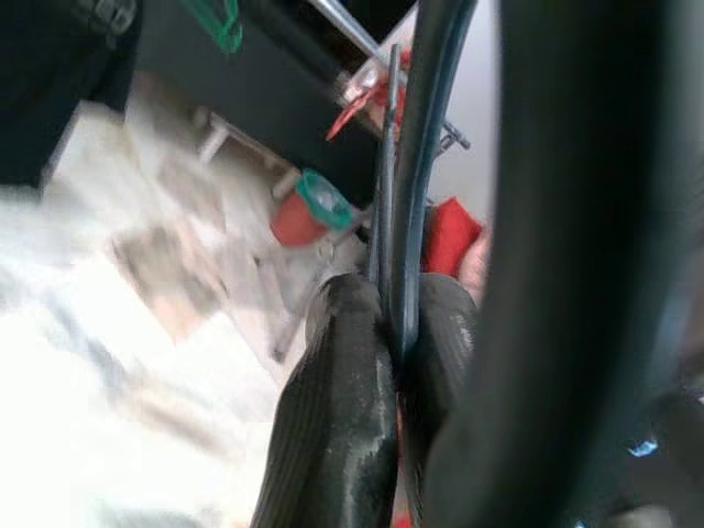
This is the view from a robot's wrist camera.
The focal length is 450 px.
What's the distance from my viewpoint to the spot at (x=35, y=465)?
A. 746 mm
B. 1478 mm
A
What's the distance from my viewpoint to the spot at (x=593, y=69)?
A. 51 mm
B. 29 mm
C. 91 mm
A
What's the distance from my viewpoint to the spot at (x=419, y=311)?
A. 121 mm
B. 45 mm
C. 74 mm
D. 198 mm
C
What's the distance from my viewpoint to the spot at (x=105, y=487)?
A. 1631 mm
B. 390 mm
C. 797 mm
C
What's the distance from my viewpoint to the spot at (x=100, y=325)?
A. 1998 mm
B. 960 mm
B
What's the distance from my viewpoint to the spot at (x=84, y=267)?
A. 1010 mm
B. 2170 mm
A
Can you estimate how far the spot at (x=84, y=267) is from the spot at (x=419, y=311)?
A. 605 mm
B. 2090 mm
C. 1125 mm
C
More than 100 mm between the camera and the spot at (x=562, y=497)?
A. No
B. Yes
A
